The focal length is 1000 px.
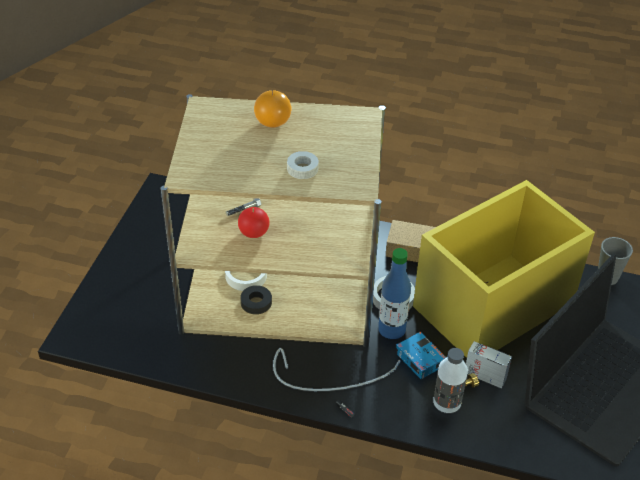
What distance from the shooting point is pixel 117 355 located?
2086 millimetres

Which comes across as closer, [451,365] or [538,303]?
[451,365]

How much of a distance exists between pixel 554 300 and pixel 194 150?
32.94 inches

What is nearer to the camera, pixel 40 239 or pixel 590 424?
pixel 590 424

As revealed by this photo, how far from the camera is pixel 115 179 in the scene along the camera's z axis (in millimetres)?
3532

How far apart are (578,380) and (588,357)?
70 mm

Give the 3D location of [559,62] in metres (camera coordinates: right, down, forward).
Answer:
(0.987, -0.732, 4.105)

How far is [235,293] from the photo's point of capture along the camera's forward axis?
220.2cm

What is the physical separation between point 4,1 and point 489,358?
8.529 feet

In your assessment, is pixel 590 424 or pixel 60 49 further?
pixel 60 49

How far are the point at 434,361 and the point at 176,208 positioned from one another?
75.8cm

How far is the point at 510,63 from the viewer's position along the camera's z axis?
13.427 ft

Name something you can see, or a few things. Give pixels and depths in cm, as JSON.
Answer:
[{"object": "box", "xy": [420, 355], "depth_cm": 206.6}, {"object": "bottle", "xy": [395, 297], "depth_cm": 204.0}]

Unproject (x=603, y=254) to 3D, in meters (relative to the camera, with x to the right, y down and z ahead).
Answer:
(0.628, 0.032, 2.206)

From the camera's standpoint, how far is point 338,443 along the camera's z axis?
2762mm

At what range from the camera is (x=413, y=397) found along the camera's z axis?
2024 mm

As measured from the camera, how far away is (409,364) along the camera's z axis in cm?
207.3

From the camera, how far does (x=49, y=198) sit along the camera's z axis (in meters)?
3.454
